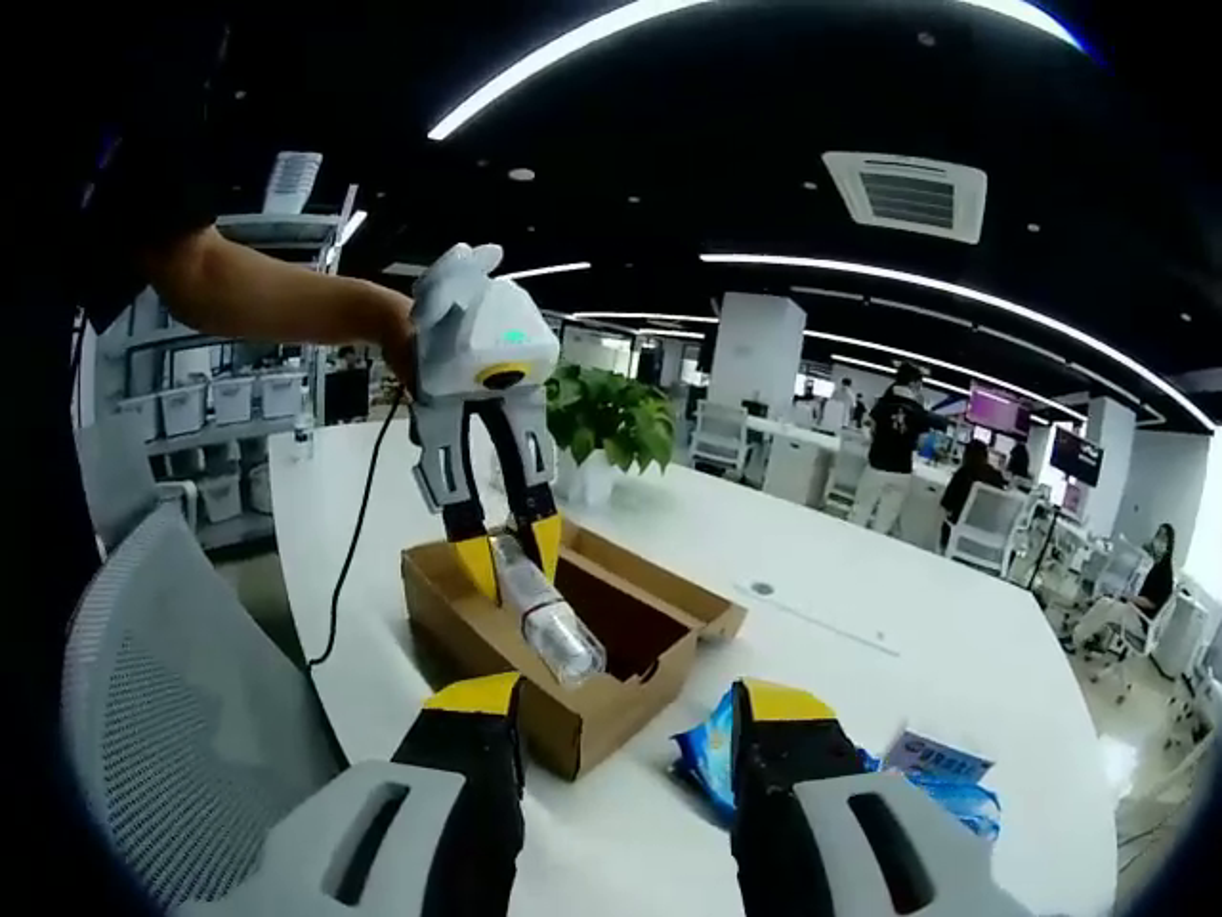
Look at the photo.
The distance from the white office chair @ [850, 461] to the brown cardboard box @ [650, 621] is 3051 mm.
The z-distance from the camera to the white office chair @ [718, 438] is 3501 mm.
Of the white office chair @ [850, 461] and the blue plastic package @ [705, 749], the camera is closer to the blue plastic package.
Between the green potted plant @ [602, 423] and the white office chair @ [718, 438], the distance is 2857 mm.
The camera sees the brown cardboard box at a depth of 379 mm.
